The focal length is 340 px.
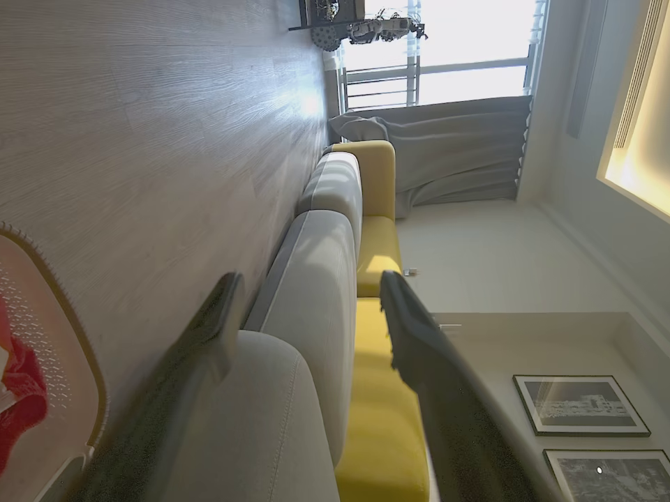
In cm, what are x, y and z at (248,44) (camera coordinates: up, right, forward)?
(83.6, -35.0, 133.5)

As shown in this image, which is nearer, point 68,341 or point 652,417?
point 68,341

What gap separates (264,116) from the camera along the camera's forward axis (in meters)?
1.524

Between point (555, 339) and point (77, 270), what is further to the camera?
point (555, 339)

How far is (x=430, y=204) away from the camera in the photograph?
4.045m

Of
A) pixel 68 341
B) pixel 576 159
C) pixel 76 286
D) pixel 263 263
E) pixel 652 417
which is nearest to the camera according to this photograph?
pixel 68 341

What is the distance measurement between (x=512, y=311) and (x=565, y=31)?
285.3 cm

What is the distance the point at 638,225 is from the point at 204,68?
10.804ft

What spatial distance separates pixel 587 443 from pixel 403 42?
3.621 m

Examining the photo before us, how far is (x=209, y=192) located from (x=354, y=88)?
3.162 metres

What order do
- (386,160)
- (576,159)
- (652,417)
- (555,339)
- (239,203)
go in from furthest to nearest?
(576,159)
(386,160)
(555,339)
(652,417)
(239,203)

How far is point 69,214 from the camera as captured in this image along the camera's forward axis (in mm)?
524

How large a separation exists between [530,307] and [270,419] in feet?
8.097

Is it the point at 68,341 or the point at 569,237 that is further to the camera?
the point at 569,237

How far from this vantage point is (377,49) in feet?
11.353

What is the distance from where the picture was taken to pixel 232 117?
117.6 centimetres

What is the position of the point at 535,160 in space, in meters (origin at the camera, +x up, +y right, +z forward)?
(1.016, 2.244, 3.865)

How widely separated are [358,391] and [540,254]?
240.6 centimetres

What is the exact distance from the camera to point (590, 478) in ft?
6.004

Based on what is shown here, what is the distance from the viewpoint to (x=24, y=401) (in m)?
0.356

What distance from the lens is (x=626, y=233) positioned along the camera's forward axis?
111.81 inches

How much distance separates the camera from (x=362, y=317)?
194.8 cm

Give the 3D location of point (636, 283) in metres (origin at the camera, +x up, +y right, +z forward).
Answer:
(-0.256, 2.380, 2.726)
